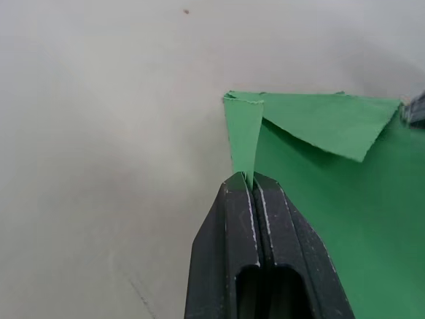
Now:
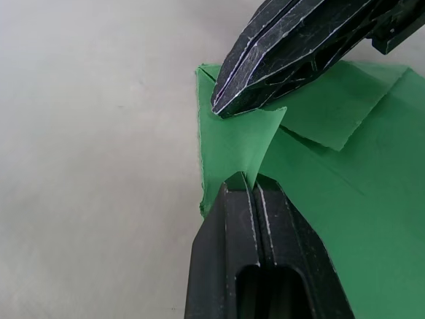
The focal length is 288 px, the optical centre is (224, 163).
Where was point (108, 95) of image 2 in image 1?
[187, 107]
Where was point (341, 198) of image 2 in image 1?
[373, 244]
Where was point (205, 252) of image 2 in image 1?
on the gripper
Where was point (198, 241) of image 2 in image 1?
on the gripper
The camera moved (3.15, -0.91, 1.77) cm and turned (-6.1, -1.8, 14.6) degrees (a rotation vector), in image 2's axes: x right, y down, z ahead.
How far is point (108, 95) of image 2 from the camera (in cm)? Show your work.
Match in image 1: (187, 107)
Lens distortion: small
Corrected for the turn = (187, 107) rotated by (6.1, 1.8, -14.6) degrees = (178, 85)
Shift in x = 178 − 108 = 70 px
Pixels from centre = 178 − 224 = -46 px
Depth = (focal length × move right − pixels from centre × move ahead) / shift = (288 × 3.15 − (-46) × 1.77) / 70 = (907.2 − (-81.42)) / 70 = 988.62 / 70 = 14.1 cm
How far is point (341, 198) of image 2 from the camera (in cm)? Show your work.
Match in image 1: (373, 244)
Lens distortion: small
Corrected for the turn = (373, 244) rotated by (6.1, 1.8, -14.6) degrees = (394, 172)
Shift in x = 394 − 341 = 53 px
Pixels from centre = 394 − 224 = 170 px
Depth = (focal length × move right − pixels from centre × move ahead) / shift = (288 × 3.15 − 170 × 1.77) / 53 = (907.2 − 300.9) / 53 = 606.3 / 53 = 11.4 cm
